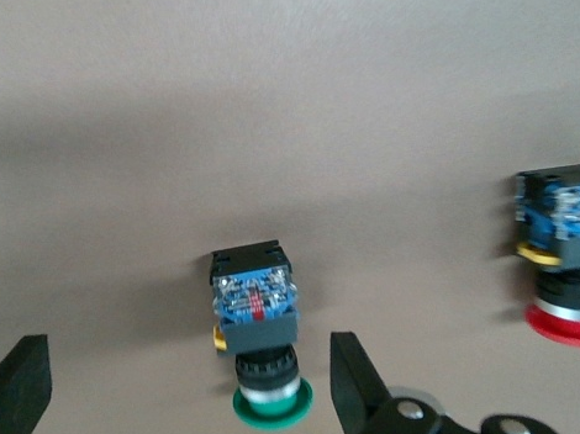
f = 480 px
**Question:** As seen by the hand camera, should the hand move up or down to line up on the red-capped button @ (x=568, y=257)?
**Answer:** up

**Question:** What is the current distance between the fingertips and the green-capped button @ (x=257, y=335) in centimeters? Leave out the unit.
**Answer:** 4.8

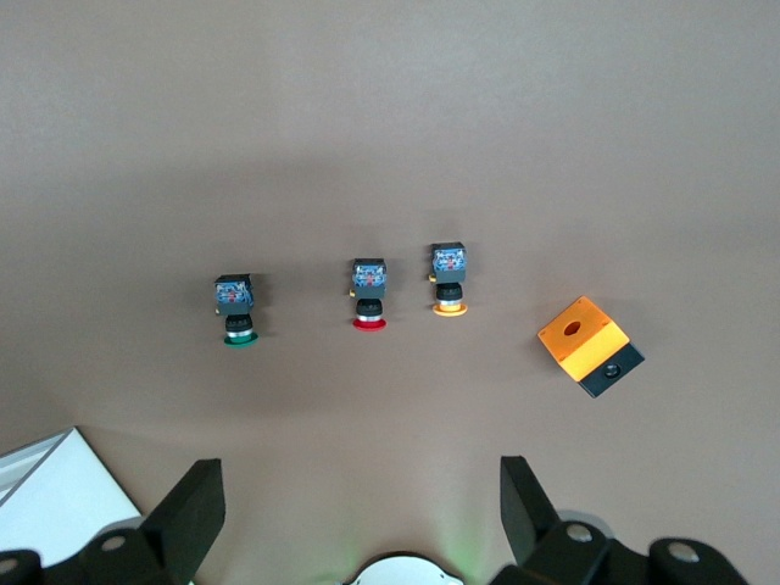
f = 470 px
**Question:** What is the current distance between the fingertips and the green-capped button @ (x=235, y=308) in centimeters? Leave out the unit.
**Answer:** 38.3

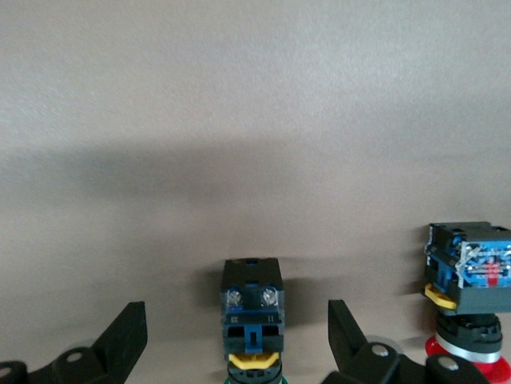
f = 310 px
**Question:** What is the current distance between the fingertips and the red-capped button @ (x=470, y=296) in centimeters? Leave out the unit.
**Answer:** 11.4

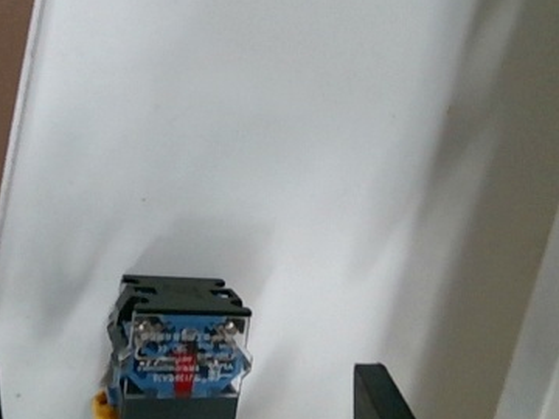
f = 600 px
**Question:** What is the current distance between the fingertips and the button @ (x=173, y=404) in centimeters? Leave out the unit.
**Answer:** 1.3

